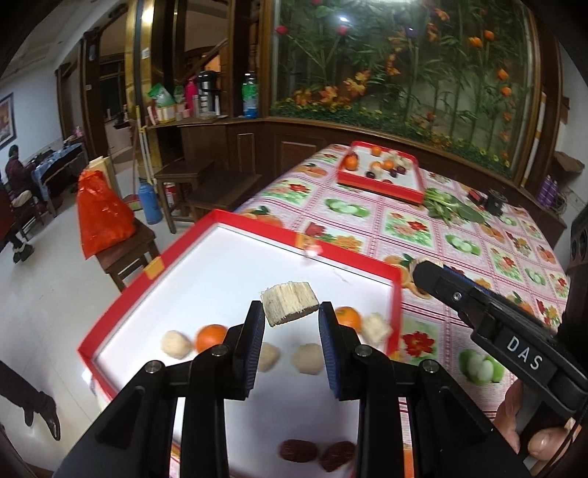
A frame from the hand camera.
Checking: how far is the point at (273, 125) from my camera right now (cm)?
The point at (273, 125) appears at a camera distance of 129.6cm.
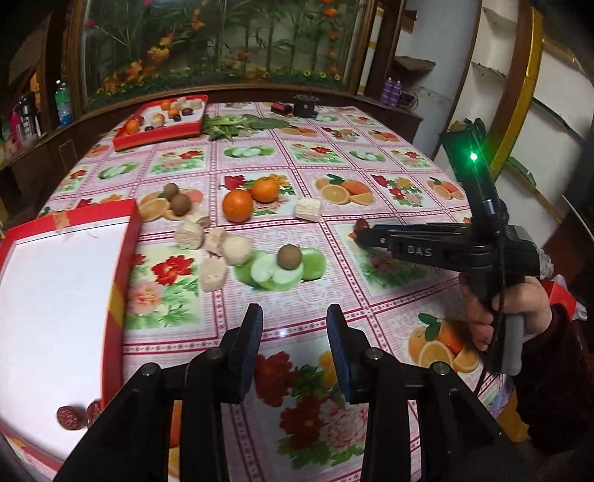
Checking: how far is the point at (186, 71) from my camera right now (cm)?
The point at (186, 71) appears at a camera distance of 89.5cm.
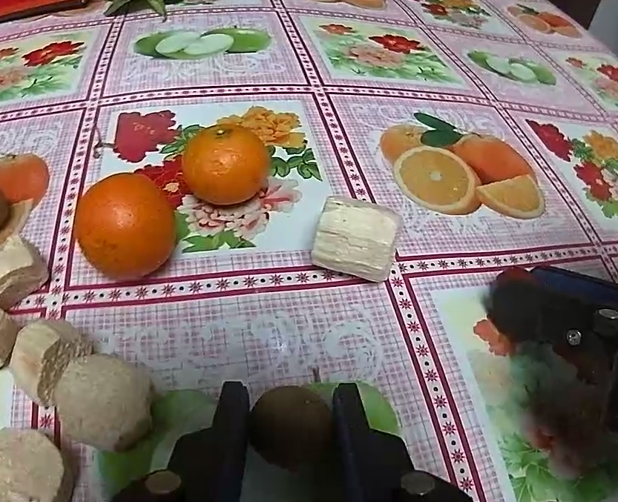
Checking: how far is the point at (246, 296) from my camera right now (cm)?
The point at (246, 296) appears at a camera distance of 15.2cm.
